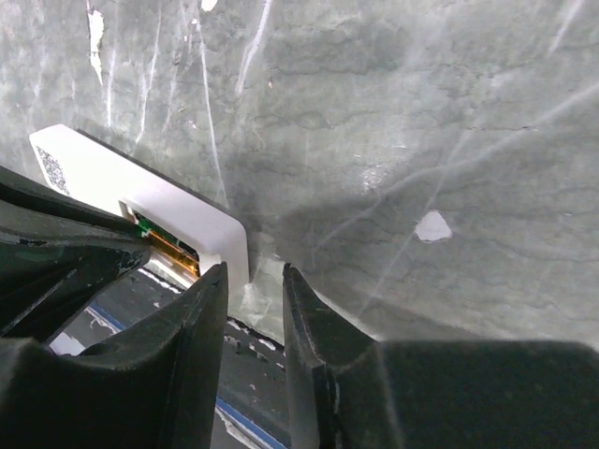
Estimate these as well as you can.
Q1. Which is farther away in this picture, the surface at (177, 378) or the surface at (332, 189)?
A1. surface at (332, 189)

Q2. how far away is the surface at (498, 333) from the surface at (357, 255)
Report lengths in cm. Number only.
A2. 4.6

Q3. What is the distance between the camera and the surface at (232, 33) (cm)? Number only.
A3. 13.7

